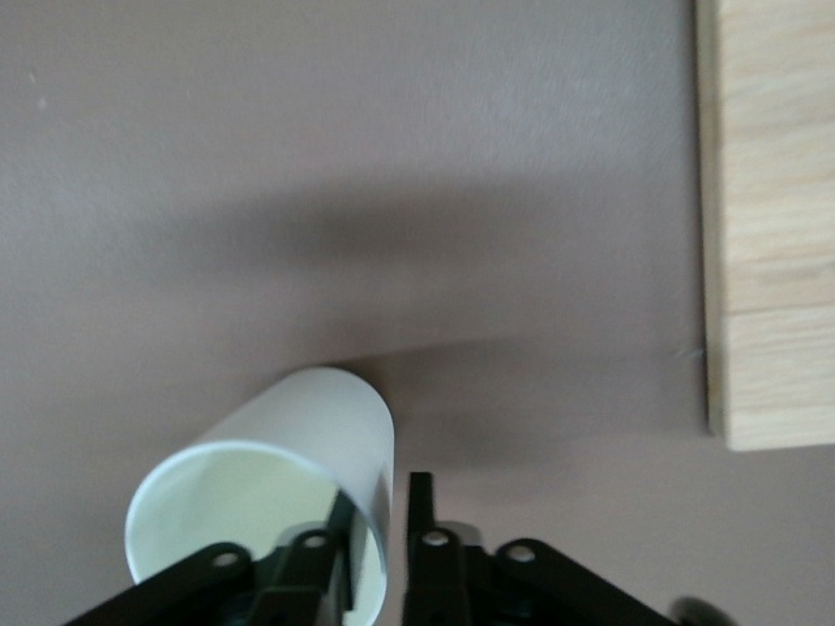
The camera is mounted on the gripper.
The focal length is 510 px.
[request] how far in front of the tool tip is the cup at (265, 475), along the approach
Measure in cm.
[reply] 2.4
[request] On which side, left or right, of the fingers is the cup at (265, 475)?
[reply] left
